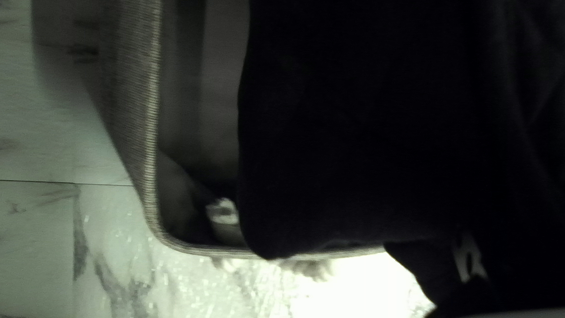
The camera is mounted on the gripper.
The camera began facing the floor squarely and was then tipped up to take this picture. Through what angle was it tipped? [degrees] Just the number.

16

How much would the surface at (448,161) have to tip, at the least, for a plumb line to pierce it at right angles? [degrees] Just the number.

38

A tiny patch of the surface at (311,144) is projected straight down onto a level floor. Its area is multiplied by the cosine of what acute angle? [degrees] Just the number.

32

